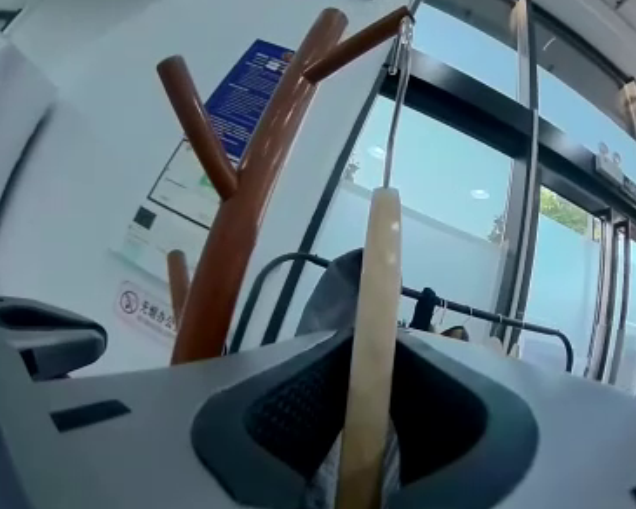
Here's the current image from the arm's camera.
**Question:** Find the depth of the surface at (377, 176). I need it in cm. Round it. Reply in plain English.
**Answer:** The camera sees the surface at (377, 176) at a depth of 113 cm.

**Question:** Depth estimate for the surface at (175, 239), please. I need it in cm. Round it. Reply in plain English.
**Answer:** The distance from the camera to the surface at (175, 239) comes out to 71 cm.

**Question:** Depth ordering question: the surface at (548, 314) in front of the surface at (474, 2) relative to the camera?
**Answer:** yes

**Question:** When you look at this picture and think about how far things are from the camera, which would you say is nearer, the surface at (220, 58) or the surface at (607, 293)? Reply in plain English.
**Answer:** Weighing the surface at (220, 58) against the surface at (607, 293) for camera distance, the nearer is the surface at (220, 58).

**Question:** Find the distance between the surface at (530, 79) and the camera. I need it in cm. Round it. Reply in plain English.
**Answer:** The surface at (530, 79) sits 110 cm from the camera.

